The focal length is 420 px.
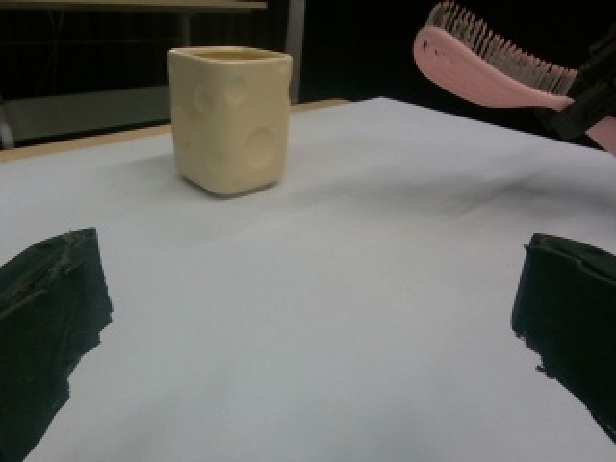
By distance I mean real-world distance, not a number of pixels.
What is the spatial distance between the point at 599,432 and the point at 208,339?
0.179 m

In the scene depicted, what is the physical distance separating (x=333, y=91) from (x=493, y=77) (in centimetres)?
136.7

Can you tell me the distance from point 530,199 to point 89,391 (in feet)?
1.308

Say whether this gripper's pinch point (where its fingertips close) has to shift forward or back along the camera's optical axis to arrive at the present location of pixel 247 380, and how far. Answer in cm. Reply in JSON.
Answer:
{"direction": "forward", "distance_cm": 7.6}

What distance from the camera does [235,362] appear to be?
0.198 m

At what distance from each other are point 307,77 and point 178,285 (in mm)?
1531

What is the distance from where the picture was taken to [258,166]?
352 mm

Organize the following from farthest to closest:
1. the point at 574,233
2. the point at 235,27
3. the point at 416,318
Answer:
the point at 235,27 > the point at 574,233 > the point at 416,318

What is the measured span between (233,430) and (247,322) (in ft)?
0.210

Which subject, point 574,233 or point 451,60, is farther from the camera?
point 574,233

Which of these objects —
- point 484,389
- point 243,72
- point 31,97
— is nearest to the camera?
point 484,389

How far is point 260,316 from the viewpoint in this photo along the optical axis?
0.748 feet

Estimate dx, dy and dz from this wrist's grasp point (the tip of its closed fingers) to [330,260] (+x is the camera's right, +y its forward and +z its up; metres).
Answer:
(0.015, 0.170, -0.012)

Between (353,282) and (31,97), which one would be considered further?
(31,97)

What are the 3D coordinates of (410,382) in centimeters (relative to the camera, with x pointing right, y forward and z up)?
(4.8, 20.1, -7.1)

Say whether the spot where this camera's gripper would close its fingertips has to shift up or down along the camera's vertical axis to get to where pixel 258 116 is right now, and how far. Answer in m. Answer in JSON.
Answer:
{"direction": "up", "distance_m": 0.098}

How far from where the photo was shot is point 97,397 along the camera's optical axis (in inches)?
6.74

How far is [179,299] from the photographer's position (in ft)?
0.764

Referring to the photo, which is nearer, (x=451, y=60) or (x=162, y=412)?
(x=162, y=412)

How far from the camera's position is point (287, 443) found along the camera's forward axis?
0.166m

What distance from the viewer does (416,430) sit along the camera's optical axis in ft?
0.587

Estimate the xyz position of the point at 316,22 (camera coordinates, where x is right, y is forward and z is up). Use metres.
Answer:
(0.028, 1.530, 0.763)

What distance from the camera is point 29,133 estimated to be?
4.948 feet

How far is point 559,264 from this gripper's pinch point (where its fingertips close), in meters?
0.057

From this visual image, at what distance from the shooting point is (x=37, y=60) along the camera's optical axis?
5.051 feet

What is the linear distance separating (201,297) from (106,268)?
0.218 ft

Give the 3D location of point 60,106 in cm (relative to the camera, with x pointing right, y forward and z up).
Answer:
(-96.5, 153.9, 48.5)
